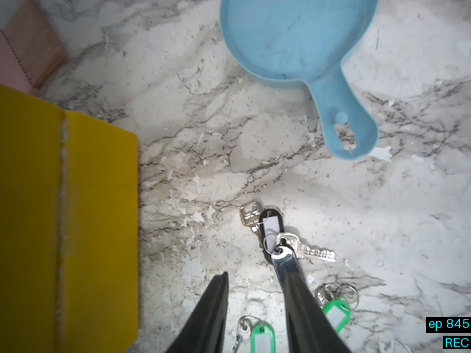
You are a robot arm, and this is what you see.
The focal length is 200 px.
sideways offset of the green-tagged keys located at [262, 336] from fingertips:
1.0 centimetres right
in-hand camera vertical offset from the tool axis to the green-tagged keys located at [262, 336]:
11.6 centimetres down
